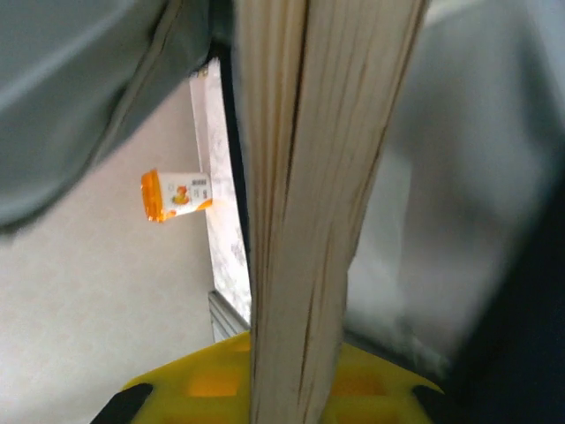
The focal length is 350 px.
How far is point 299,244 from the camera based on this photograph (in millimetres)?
53

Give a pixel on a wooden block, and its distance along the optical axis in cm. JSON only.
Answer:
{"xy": [300, 221], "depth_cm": 5.3}

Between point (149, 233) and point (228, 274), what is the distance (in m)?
0.223

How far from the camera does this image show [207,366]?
0.071m

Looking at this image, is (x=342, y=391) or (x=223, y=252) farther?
(x=223, y=252)

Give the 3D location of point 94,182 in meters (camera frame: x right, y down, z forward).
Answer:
(-0.367, -0.064, 0.675)

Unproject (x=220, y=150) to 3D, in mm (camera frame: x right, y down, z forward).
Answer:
(-98, -101, 548)

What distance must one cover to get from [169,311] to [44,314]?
0.760 ft

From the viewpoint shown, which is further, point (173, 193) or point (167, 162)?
point (167, 162)

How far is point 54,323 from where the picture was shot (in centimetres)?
66.3

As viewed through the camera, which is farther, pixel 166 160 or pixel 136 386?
pixel 166 160

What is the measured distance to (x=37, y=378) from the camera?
657mm

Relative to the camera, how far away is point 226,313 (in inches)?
26.64

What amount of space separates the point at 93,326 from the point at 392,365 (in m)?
0.770

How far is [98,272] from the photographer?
2.271 ft

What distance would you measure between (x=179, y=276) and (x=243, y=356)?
73.4 centimetres

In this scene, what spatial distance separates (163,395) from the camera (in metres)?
0.060

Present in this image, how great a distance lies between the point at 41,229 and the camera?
2.106ft
